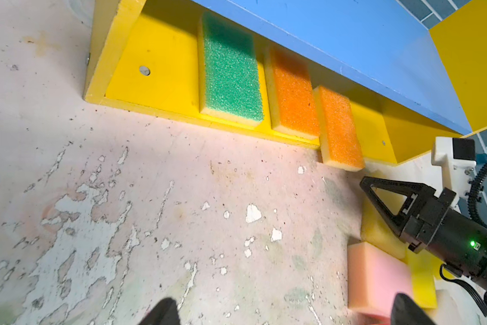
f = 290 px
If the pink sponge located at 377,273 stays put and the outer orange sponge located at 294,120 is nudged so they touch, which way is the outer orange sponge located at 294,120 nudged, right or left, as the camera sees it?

right

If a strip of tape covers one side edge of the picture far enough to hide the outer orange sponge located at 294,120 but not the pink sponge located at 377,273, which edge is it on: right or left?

left

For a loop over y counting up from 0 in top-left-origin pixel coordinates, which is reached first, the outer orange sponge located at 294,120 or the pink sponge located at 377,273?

the outer orange sponge

